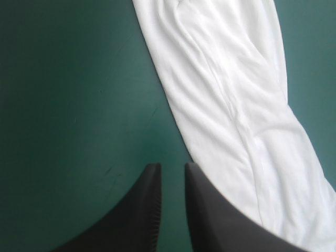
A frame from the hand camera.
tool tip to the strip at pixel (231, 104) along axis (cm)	18.6
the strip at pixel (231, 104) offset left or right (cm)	right: 7.3
